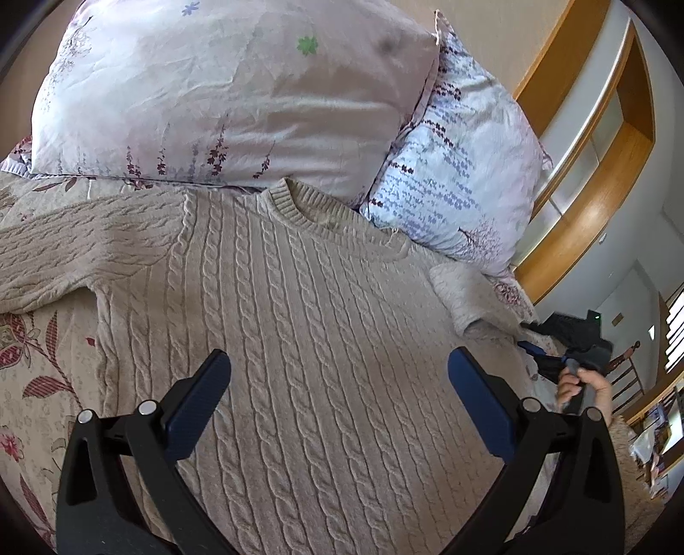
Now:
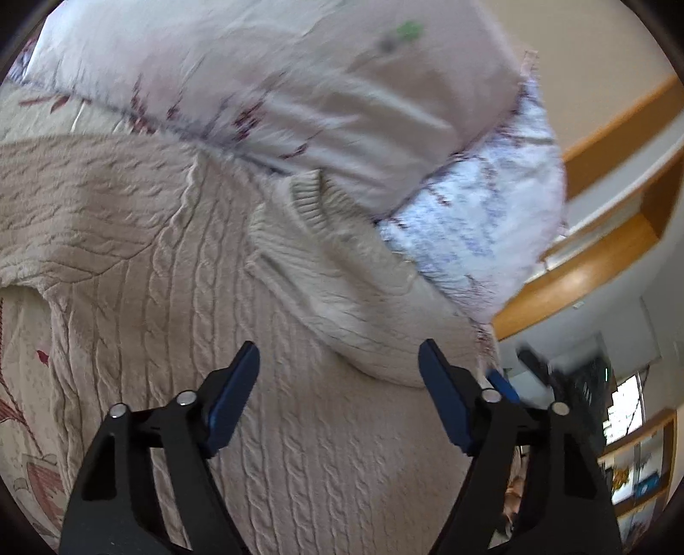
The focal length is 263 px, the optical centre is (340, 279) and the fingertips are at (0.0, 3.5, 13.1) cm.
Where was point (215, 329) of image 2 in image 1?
[221, 301]
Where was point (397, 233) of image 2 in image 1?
[378, 211]
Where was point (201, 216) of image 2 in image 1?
[200, 231]
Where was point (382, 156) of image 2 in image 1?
[332, 149]
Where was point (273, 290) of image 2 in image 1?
[269, 271]
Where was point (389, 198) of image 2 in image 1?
[355, 182]
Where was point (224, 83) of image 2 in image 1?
[190, 135]
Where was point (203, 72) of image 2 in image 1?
[173, 132]
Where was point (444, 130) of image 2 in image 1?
[379, 109]
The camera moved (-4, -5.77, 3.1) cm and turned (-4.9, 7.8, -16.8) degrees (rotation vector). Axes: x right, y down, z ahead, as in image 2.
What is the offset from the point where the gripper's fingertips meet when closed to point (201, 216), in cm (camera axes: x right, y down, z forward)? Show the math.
Match in image 1: (200, 231)
Lens distortion: too large to triangulate
Depth by eye: about 16.2 cm
Right of the camera: about -9.7 cm
Down from the camera: about -4.4 cm
Offset = (right, down, depth) - fingertips = (-9.7, -4.4, 16.2) - (0.0, 3.5, 13.1) = (-9.7, -7.9, 3.1) cm
Between the fingers? no
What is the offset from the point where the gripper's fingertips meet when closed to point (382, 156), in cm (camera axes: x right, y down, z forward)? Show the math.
Match in image 1: (332, 149)
Lens distortion: small
Corrected for the turn = (332, 149) rotated by (4.9, -7.8, 16.8) degrees = (339, 118)
Shift in x = 339 - 382 = -43 px
Pixels from centre = 339 - 340 = -1 px
Depth = (focal length * move right - pixels from centre * move ahead) / shift = (263 * (-4) - (-1) * 3.1) / (-43) = (-1052 - (-3.1)) / (-43) = -1048.9 / (-43) = 24.4 cm
Right of the camera: about 4.3 cm
Down from the camera: about -12.4 cm
Offset = (right, down, depth) - fingertips = (4.3, -12.4, 24.4) - (0.0, 3.5, 13.1) = (4.3, -15.9, 11.3) cm
Between the fingers? no
